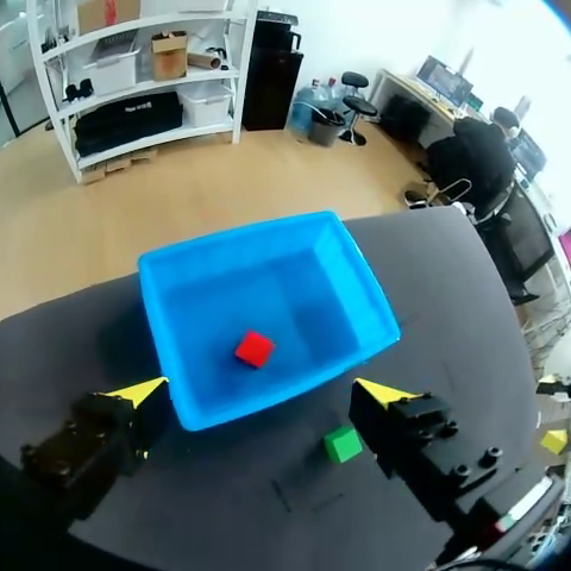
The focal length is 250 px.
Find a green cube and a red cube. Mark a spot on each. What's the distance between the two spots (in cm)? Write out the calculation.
Green cube: at (342, 443), depth ≈ 21.6 cm
Red cube: at (255, 350), depth ≈ 23.9 cm
Difference in the image plane ≈ 13.5 cm
Depth difference = 23.9 - 21.6 = 2.3 cm
Distance = √(difference in the image plane² + depth difference²) = √(13.5² + 2.3²) = 13.7 cm
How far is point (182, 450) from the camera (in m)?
0.219
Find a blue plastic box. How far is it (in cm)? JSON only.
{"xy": [292, 280], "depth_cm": 31.3}
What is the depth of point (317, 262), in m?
0.329
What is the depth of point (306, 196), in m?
1.391
